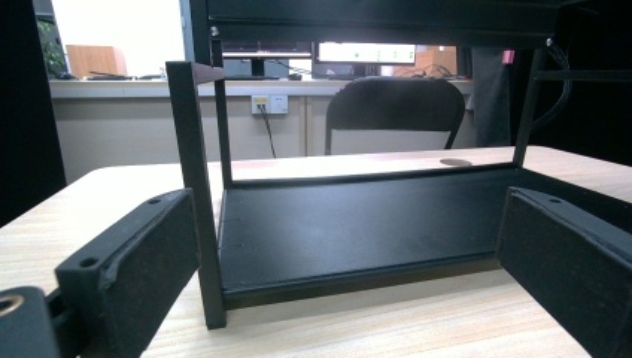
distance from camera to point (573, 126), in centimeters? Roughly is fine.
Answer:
roughly 131 cm
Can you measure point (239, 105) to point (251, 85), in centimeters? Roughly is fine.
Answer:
roughly 11 cm
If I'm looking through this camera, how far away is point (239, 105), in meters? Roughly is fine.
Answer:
roughly 1.52 m
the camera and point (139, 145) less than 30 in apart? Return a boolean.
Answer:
false
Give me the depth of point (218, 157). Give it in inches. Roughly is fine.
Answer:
roughly 62 in
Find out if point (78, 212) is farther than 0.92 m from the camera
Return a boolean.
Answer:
false
